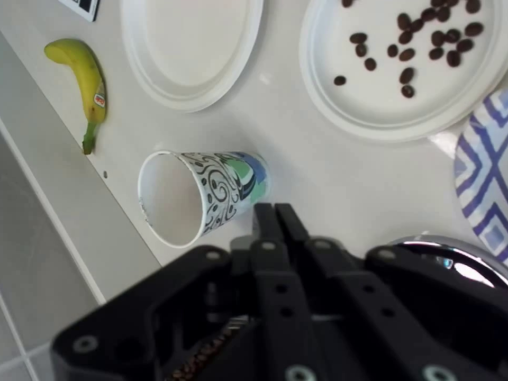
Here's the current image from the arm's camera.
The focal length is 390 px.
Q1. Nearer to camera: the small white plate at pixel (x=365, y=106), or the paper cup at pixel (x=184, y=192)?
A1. The small white plate.

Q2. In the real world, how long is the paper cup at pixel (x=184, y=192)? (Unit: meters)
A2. About 0.115 meters.

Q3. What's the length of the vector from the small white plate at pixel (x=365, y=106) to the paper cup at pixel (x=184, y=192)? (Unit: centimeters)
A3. About 17.6 centimeters.

